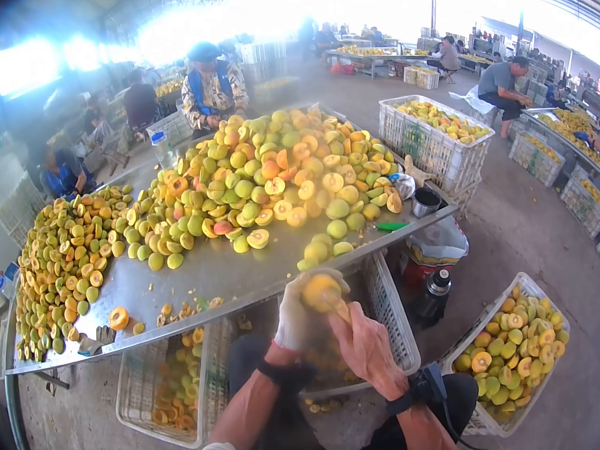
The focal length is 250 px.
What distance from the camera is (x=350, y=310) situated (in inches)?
14.17

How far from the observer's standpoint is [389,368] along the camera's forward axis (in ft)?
1.030

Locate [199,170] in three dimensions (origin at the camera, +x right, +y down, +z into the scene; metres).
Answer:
(-0.360, -0.195, 0.816)

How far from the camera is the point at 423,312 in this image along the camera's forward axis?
2.606 feet

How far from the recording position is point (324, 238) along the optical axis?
69.7cm

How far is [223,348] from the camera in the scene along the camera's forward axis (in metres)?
0.791

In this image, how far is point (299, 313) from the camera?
0.361 metres

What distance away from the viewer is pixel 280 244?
0.733 metres

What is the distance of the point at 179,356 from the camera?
822 millimetres

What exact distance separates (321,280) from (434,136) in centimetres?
92.2

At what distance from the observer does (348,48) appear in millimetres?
4619

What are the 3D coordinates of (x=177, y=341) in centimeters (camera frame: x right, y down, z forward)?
(-54.2, 49.6, 88.8)

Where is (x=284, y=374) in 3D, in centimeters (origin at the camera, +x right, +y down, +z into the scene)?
(-3.0, 24.5, 35.4)

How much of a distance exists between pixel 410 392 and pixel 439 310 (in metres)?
0.599

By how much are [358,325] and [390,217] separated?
49.4cm
